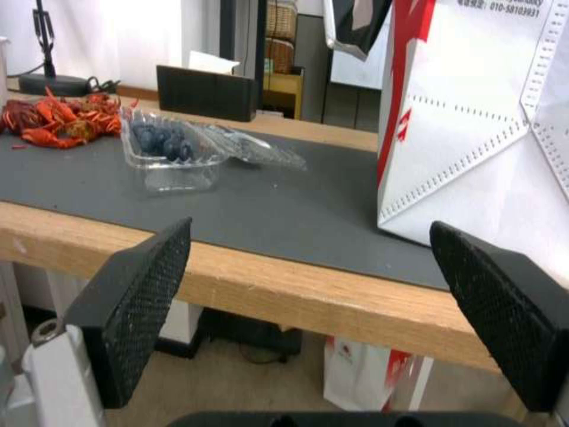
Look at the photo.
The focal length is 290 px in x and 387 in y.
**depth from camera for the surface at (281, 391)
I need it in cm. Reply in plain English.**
The camera is separated from the surface at (281, 391) by 108.0 cm.

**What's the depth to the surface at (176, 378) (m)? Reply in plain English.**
From the lens, the surface at (176, 378) is about 1.075 m away.

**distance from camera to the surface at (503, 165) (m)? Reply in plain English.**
The z-distance from the camera to the surface at (503, 165) is 0.243 m.

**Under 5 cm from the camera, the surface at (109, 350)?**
no

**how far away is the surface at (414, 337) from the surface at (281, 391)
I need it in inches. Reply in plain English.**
In the real scene, the surface at (281, 391) and the surface at (414, 337) are separated by 38.9 in, point to point.

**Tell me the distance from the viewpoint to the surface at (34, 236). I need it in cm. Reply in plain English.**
Relative to the camera, the surface at (34, 236) sits at a depth of 22.3 cm.

